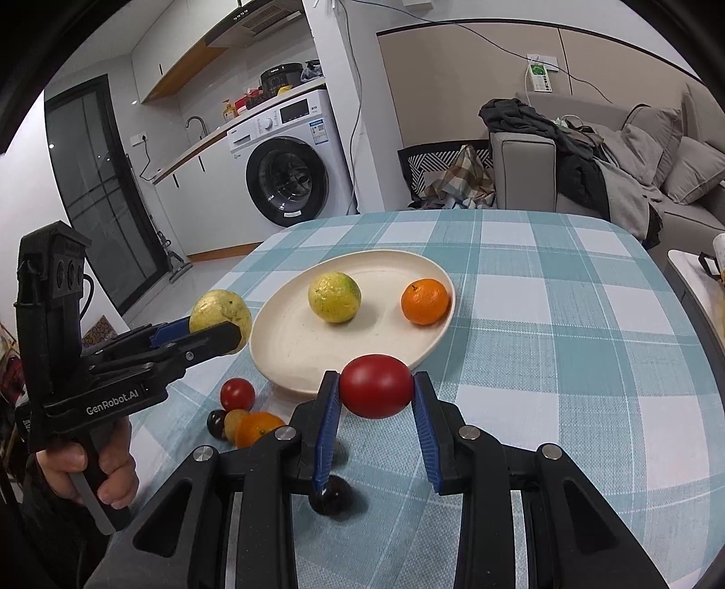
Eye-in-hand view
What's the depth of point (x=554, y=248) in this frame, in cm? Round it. 29 cm
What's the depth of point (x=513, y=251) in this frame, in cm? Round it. 31 cm
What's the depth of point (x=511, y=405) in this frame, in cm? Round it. 17 cm
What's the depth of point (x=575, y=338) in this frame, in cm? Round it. 19 cm
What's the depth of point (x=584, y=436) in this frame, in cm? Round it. 13 cm
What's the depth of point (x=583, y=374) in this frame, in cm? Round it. 16 cm
